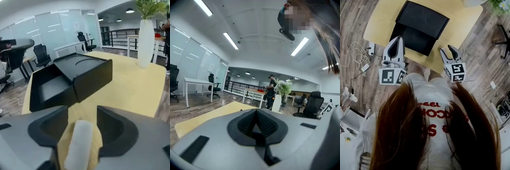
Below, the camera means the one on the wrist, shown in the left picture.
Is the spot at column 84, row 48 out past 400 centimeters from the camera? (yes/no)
No.

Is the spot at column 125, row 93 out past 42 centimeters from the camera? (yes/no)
No.

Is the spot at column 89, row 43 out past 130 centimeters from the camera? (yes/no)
Yes.

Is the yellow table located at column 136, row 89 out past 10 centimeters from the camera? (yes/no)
Yes.

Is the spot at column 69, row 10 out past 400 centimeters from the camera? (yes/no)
No.

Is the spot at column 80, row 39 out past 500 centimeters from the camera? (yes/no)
No.

